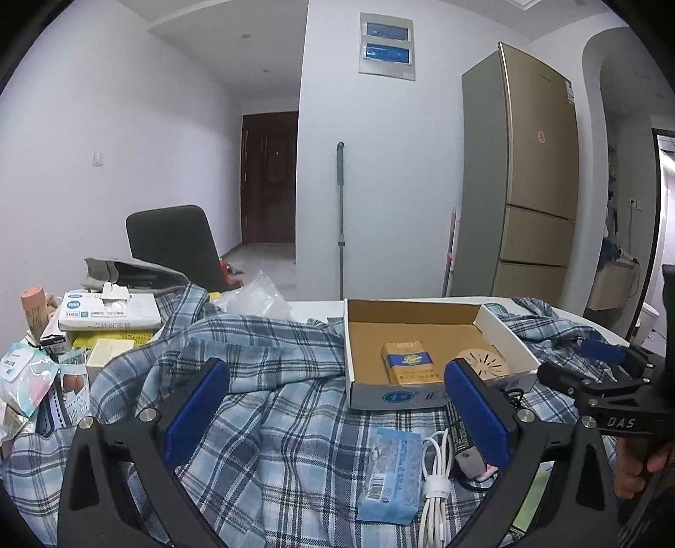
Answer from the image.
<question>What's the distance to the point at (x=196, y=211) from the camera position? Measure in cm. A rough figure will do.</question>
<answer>That's 76 centimeters.</answer>
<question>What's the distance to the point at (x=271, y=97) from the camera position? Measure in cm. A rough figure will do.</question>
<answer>That's 322 centimeters.</answer>
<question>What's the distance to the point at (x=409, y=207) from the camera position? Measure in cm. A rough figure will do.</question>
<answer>That's 136 centimeters.</answer>
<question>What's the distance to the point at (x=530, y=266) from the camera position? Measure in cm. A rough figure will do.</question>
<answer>That's 96 centimeters.</answer>
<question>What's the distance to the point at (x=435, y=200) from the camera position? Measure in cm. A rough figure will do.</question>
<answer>That's 135 centimeters.</answer>
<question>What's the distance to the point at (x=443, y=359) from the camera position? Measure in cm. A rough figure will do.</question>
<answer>That's 32 centimeters.</answer>
